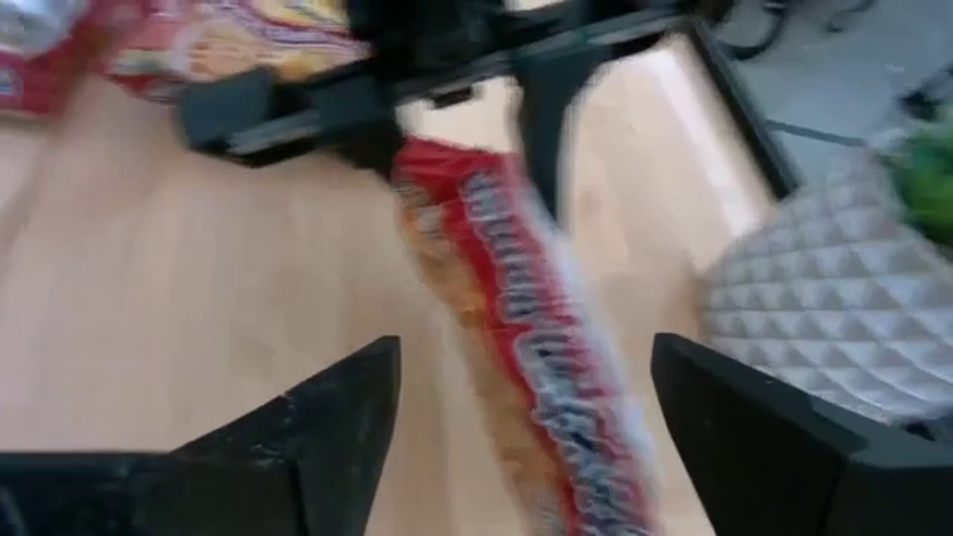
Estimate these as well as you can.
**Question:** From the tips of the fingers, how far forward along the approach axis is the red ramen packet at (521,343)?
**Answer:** Approximately 0.6 centimetres.

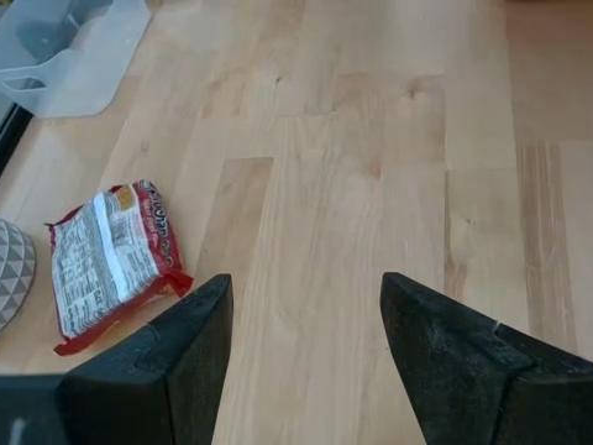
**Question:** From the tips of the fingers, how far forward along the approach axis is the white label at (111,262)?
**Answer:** Approximately 18.6 centimetres.

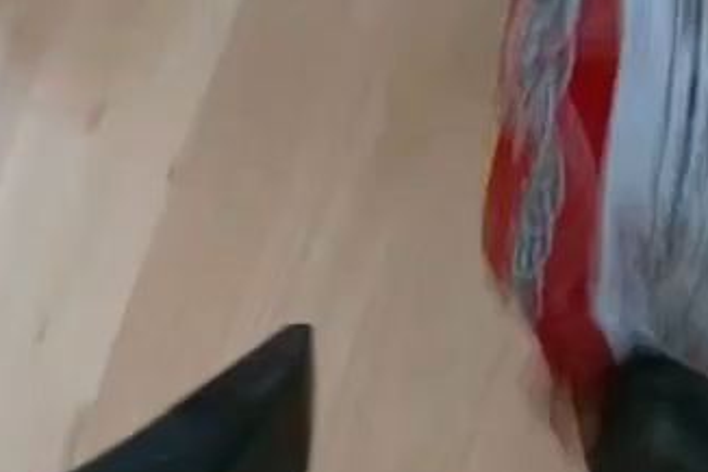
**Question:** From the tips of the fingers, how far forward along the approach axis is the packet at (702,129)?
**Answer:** Approximately 1.4 centimetres.

